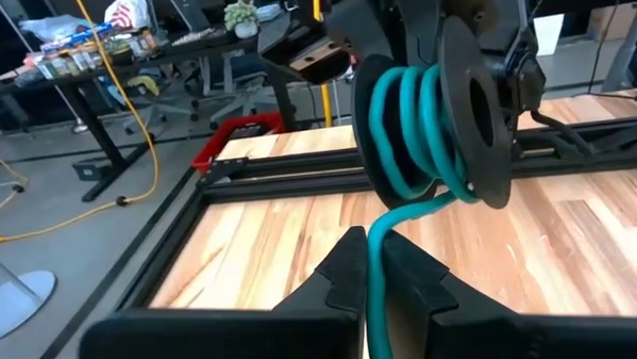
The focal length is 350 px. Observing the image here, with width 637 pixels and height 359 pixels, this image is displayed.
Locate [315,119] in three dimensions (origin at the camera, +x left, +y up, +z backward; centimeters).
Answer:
(2.3, 42.6, -247.8)

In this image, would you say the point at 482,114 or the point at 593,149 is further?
the point at 593,149

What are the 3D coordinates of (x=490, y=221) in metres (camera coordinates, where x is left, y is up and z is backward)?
(-0.172, -0.041, -0.337)

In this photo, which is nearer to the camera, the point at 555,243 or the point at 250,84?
the point at 555,243

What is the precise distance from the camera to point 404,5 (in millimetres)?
151

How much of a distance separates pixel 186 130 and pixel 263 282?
286.9cm

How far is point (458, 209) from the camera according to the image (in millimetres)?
361

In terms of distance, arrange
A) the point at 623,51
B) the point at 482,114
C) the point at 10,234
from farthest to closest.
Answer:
the point at 10,234, the point at 623,51, the point at 482,114

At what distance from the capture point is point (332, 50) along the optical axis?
213 mm

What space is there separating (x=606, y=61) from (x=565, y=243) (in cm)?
262.8

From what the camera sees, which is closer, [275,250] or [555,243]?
[555,243]

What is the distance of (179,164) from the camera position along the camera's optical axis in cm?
246.8

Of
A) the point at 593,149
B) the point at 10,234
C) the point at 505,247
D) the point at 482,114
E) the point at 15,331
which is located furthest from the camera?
the point at 10,234

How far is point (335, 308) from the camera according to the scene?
58mm

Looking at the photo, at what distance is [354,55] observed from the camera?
7.07 inches

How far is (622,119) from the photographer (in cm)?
38.1

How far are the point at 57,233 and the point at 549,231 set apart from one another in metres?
2.50

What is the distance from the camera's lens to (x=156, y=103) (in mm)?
3080

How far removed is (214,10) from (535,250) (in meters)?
3.22

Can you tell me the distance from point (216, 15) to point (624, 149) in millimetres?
3125

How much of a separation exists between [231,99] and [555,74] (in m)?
2.50

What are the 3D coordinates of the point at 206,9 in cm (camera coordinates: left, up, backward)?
(93.9, 143.1, -292.1)

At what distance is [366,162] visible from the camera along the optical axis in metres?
0.12
